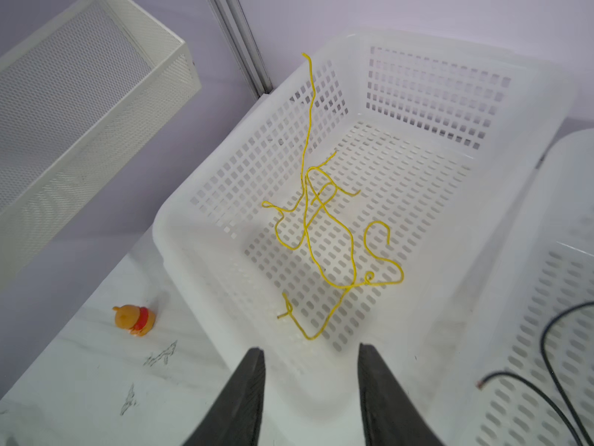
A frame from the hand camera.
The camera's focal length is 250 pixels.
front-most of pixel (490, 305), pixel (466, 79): pixel (490, 305)
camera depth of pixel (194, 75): 285 mm
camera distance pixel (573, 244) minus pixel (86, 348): -136 mm
